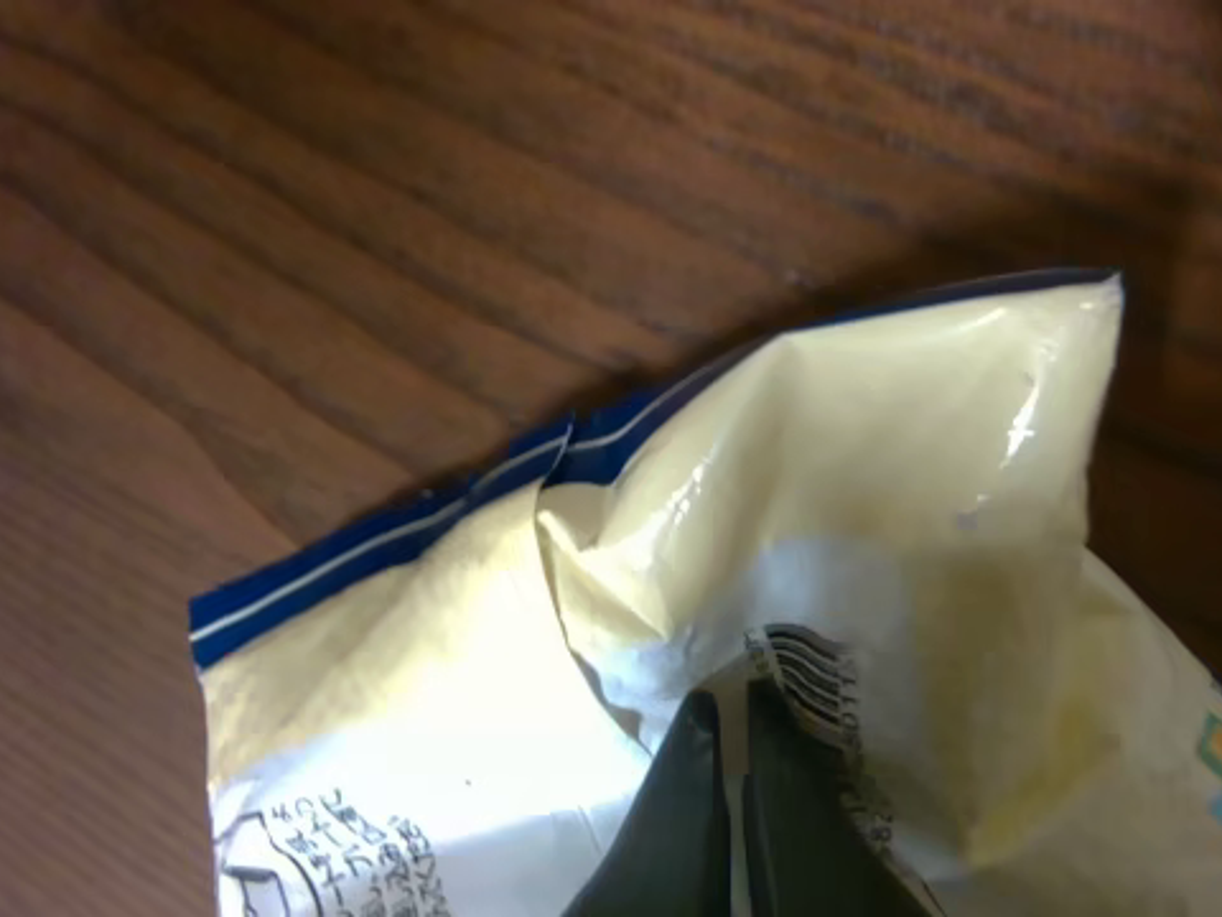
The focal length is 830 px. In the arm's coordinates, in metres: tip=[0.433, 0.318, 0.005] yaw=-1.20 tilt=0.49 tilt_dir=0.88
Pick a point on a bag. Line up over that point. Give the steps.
Bag: at (800, 523)
Spot straight below the gripper: (729, 724)
Offset right in the picture ≈ 0.013 m
Offset up in the picture ≈ 0.028 m
Picture right, in the arm's axes = (cos(yaw), sin(yaw)) = (cos(-1.20), sin(-1.20)) = (0.362, -0.932)
Picture up, in the arm's axes = (-sin(yaw), cos(yaw)) = (0.932, 0.362)
Move = offset right * picture right + offset up * picture up = 0.013 * (0.362, -0.932) + 0.028 * (0.932, 0.362) = (0.031, -0.002) m
Goal = tip + move = (0.433, 0.318) + (0.031, -0.002) = (0.464, 0.316) m
Distance to move = sqrt(0.031^2 + (-0.002)^2) = 0.031 m
Lined up before moving (within 0.02 m)? 0.031 >= 0.02, so no
